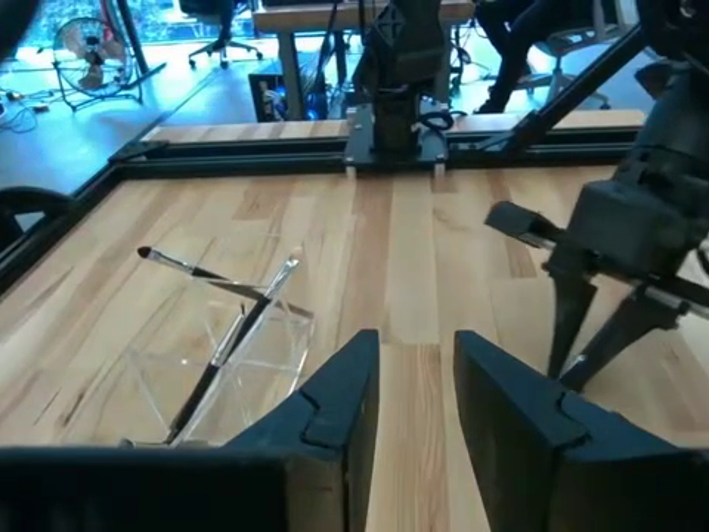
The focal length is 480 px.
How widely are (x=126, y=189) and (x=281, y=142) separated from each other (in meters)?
0.21

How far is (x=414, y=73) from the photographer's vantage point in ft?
1.72

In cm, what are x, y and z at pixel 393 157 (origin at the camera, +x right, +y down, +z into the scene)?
(4.7, -13.0, 57.5)

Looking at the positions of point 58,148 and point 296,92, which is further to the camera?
point 58,148

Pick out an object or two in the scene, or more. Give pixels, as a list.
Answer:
- clear plastic tray (232, 348)

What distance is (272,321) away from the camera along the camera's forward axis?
0.40m

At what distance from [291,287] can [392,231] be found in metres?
0.12

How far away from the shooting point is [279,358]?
1.182 feet

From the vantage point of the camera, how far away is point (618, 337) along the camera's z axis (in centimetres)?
27.2

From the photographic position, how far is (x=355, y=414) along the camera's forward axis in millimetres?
67

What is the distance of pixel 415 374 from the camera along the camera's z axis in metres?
0.34

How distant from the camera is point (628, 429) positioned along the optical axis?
61 millimetres

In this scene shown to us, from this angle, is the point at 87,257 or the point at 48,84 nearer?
the point at 87,257

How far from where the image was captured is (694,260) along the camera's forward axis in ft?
1.33

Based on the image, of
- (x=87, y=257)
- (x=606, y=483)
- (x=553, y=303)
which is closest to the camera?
(x=606, y=483)

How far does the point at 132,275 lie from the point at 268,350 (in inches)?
7.32

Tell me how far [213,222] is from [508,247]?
315 mm

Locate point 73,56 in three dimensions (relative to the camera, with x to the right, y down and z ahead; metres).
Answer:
(-2.233, -1.661, 3.881)
